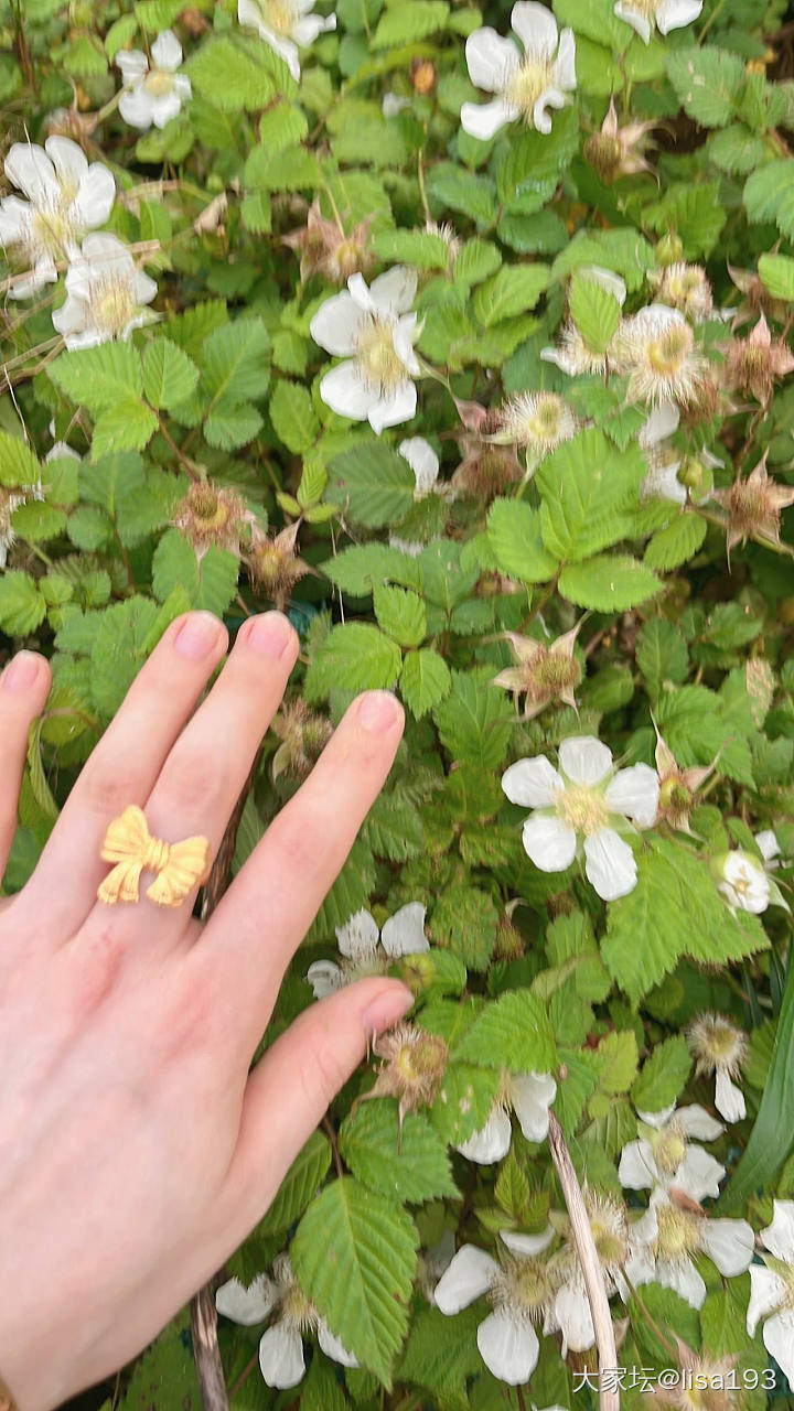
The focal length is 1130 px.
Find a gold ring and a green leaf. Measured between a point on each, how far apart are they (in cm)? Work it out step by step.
Gold ring: pixel (150, 858), depth ≈ 24.6 cm
Green leaf: pixel (357, 1270), depth ≈ 24.8 cm
Gap in the image plane ≈ 10.2 cm
Depth gap = 24.8 - 24.6 = 0.2 cm
Straight-line distance = √(gap in the image plane² + depth gap²) = √(10.2² + 0.2²) = 10.2 cm
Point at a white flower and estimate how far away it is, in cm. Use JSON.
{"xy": [371, 348], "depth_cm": 28.7}
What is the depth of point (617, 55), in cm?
29.6
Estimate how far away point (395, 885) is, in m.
0.291
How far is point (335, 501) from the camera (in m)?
0.292
